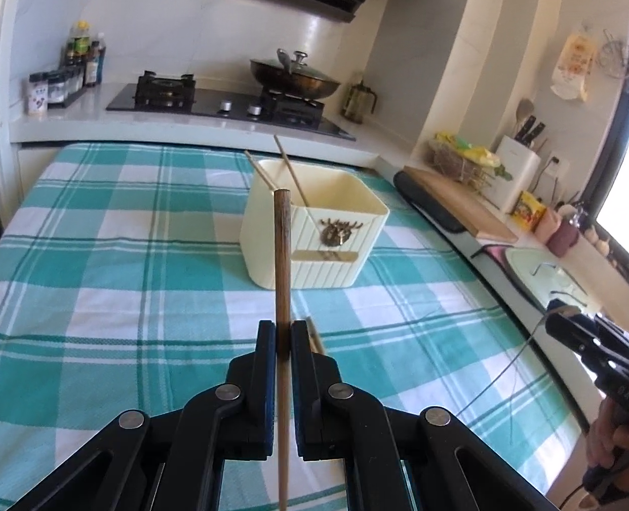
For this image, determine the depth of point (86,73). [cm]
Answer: 72.6cm
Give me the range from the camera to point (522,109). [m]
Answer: 0.887m
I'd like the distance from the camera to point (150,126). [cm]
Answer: 60.0cm
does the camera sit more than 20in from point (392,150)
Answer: yes
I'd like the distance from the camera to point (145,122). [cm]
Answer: 59.4cm
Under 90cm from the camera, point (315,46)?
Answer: no
